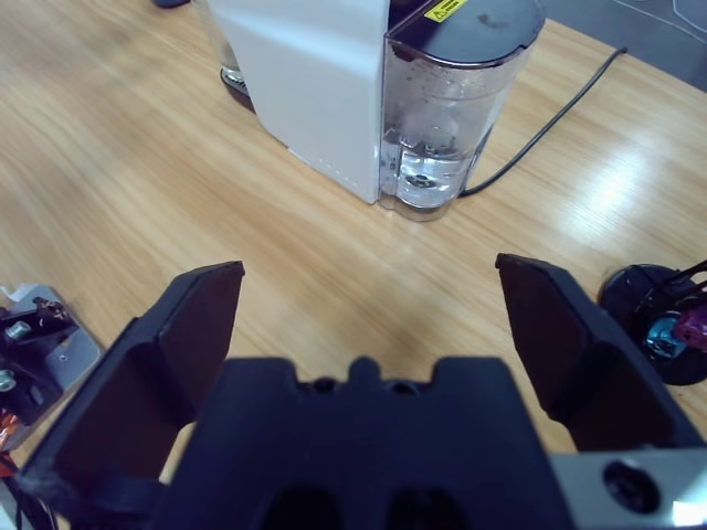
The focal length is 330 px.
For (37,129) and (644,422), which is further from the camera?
(37,129)

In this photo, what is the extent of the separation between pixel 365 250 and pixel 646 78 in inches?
17.69

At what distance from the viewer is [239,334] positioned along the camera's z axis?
293mm

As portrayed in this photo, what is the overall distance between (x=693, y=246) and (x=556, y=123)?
196mm

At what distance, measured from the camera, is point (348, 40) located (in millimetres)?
210

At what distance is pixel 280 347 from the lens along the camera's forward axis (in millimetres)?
288

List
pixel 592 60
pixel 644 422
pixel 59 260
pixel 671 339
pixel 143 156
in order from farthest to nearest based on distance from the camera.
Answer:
pixel 592 60 → pixel 143 156 → pixel 59 260 → pixel 671 339 → pixel 644 422

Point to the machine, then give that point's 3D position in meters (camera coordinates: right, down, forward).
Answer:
[310,77], at (-0.041, -0.160, 0.258)

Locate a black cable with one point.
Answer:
[545,129]

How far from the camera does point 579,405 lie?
80mm

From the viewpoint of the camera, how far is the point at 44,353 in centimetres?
27.9

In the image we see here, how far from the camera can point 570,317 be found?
79 mm

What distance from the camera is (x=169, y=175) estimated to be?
36.6cm

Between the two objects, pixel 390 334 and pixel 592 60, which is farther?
pixel 592 60

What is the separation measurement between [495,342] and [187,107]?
0.45 metres

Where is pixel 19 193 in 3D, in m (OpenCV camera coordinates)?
(-0.393, -0.100, 0.362)

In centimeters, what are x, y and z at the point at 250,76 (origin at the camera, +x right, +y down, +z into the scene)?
(-11.0, -20.1, 32.0)

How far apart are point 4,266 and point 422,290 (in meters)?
0.43

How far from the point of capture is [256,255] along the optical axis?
32.4 cm
